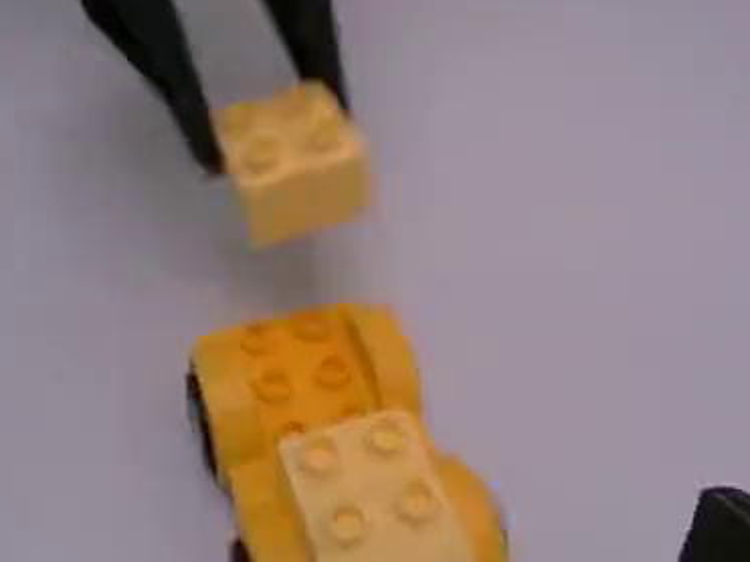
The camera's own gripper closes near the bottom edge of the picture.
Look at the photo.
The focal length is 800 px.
From the end effector fingertips to the loose block at (300,172) it is 10.7 cm.
